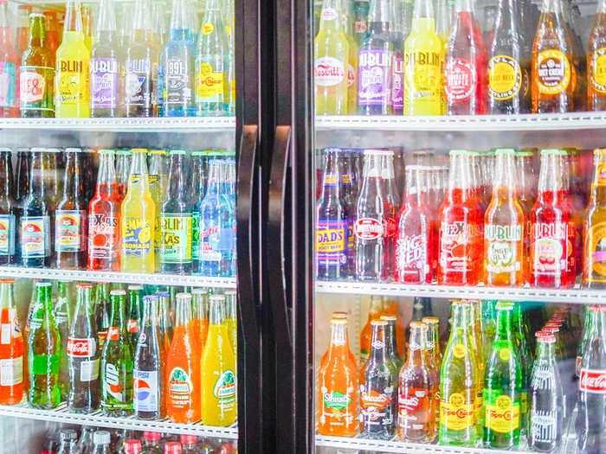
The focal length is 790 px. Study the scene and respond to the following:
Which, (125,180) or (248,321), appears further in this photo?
(125,180)

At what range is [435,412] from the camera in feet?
6.62

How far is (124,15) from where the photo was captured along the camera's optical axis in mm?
2375

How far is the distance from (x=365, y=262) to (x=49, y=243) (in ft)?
3.15

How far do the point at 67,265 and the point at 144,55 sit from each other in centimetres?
65

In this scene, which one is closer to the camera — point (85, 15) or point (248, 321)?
point (248, 321)

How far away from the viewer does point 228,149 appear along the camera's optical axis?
7.98ft

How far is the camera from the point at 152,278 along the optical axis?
2.05m

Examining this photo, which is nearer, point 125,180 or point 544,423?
point 544,423

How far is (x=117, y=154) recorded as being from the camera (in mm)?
2326

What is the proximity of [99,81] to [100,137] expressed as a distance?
365mm

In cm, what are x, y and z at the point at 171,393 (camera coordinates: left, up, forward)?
(36, -46, 218)

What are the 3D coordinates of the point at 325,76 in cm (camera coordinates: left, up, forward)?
(-6, 39, 207)

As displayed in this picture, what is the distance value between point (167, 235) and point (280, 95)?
57 centimetres

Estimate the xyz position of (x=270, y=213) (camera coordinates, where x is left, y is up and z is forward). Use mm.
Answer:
(74, 32, 1807)

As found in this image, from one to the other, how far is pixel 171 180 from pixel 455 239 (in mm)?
831

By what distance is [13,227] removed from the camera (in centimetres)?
236

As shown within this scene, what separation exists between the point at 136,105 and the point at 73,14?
1.10 ft

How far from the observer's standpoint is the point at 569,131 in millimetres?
2096

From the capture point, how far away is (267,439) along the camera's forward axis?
1.92 metres

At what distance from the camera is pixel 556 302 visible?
1904mm
